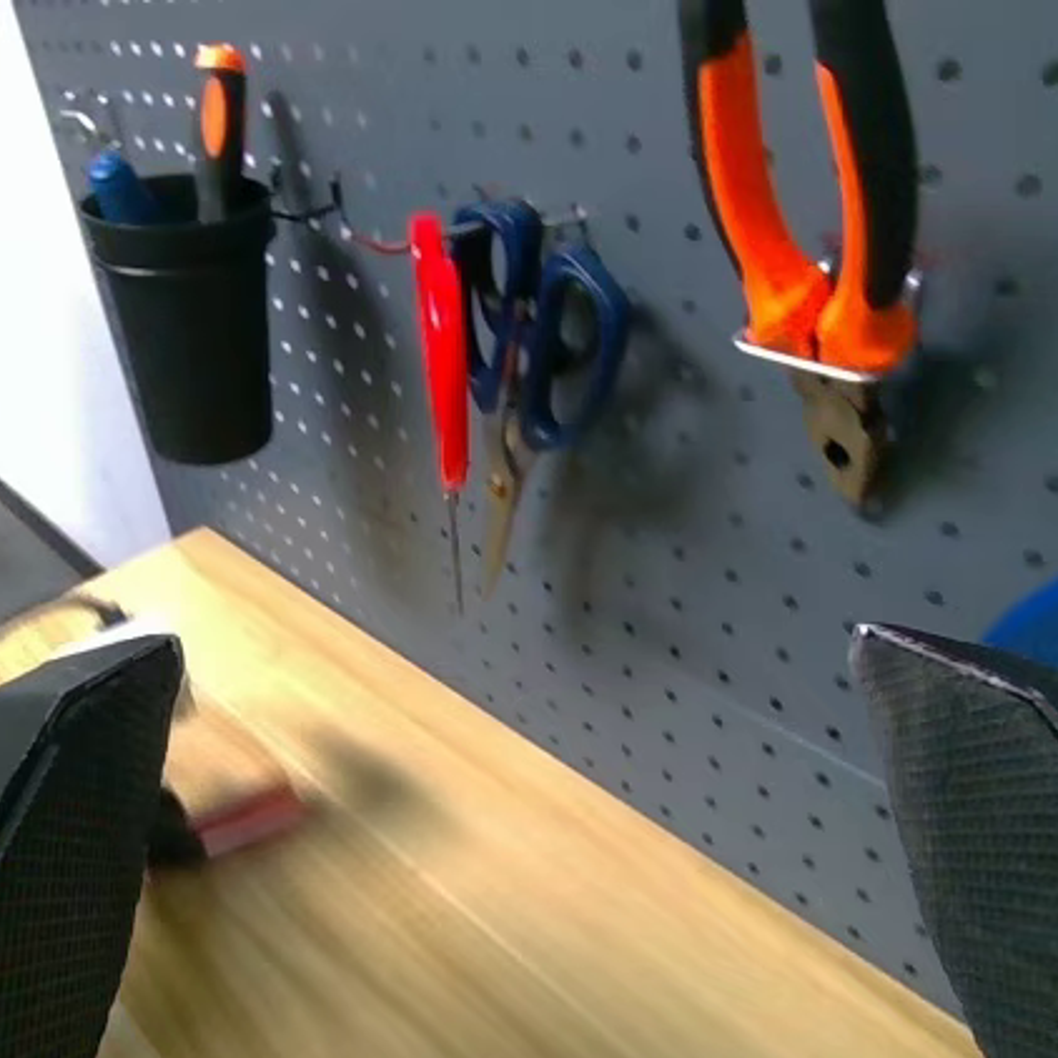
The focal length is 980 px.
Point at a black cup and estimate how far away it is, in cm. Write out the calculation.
Location: (186, 282)
Endpoints: (122, 337), (266, 301)
Apparent size = sqrt((266 - 122)**2 + (337 - 301)**2) = 148 px
Real size ~ 6.8 cm
Depth = focal length * real size / apparent size = 980 * 6.8 / 148 = 45.0 cm
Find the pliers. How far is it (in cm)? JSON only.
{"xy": [838, 327], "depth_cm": 23.9}
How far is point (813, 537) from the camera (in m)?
0.332
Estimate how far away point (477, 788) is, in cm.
49.8
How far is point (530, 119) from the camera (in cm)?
33.9
